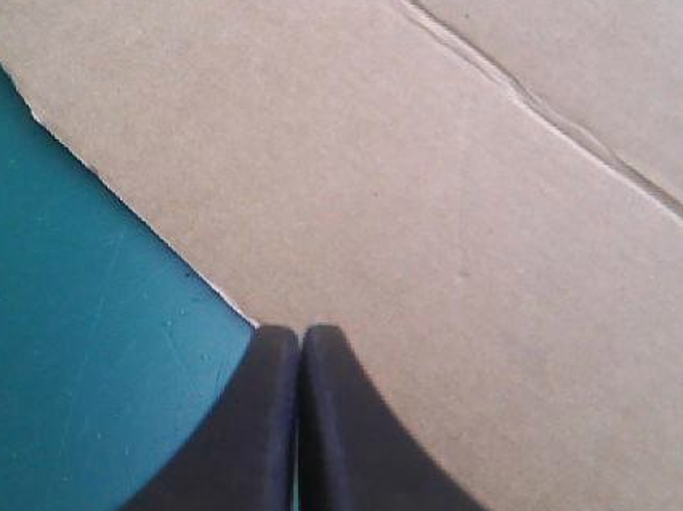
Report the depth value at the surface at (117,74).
That's 25.2 centimeters.
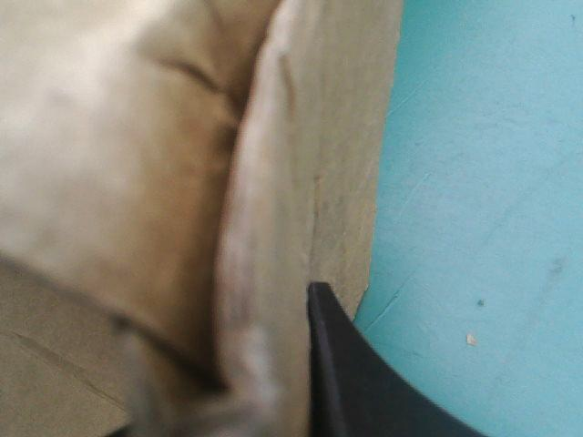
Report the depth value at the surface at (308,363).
That's 8.5 centimeters.
